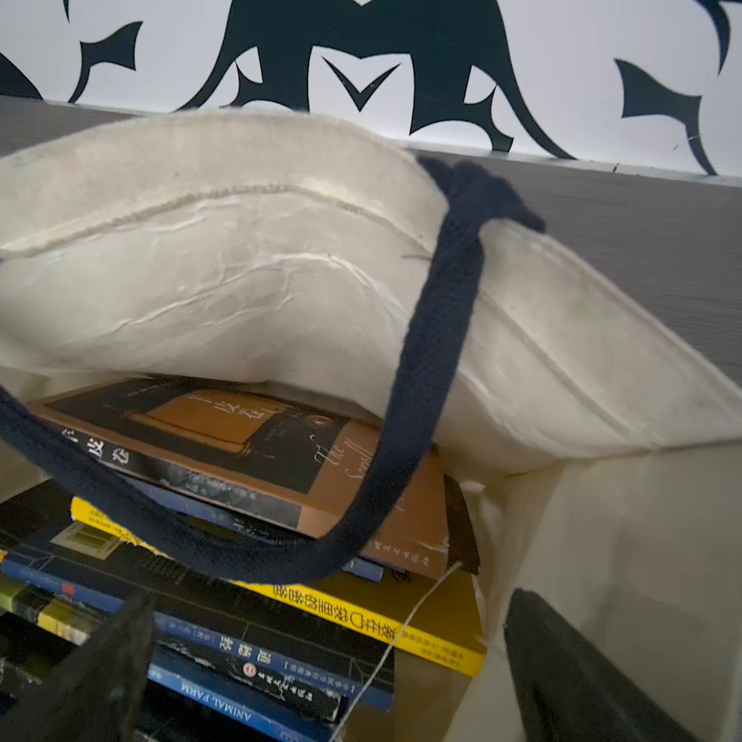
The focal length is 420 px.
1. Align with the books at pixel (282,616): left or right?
left
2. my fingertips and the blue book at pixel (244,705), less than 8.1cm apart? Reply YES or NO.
NO
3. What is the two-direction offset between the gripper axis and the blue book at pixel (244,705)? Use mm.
left by 43mm, then down by 111mm
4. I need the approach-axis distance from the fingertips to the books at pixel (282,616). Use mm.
approximately 64mm
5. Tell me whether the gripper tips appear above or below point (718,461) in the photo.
below
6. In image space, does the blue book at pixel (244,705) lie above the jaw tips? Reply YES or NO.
NO
